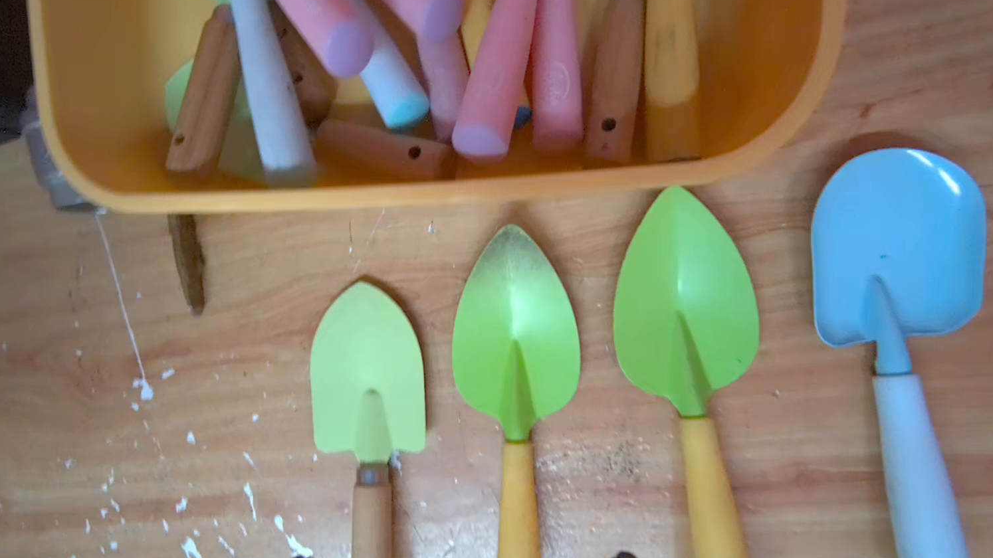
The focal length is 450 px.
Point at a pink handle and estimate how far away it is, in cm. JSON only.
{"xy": [487, 112], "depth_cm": 19.3}
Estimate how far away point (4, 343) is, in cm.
32.1
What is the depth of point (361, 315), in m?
0.269
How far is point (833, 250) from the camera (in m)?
0.219
